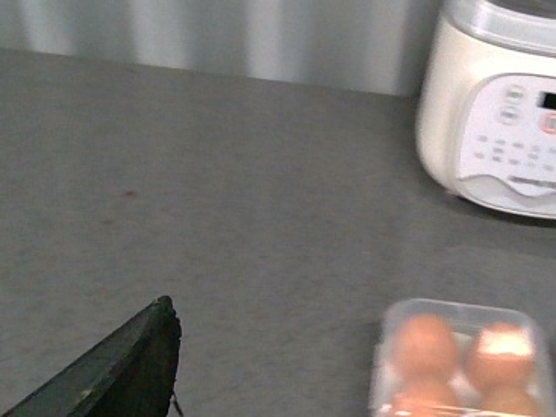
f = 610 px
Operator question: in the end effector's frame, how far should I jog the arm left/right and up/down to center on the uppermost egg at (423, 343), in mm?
right 22 mm, down 179 mm

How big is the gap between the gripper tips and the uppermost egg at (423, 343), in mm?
255 mm

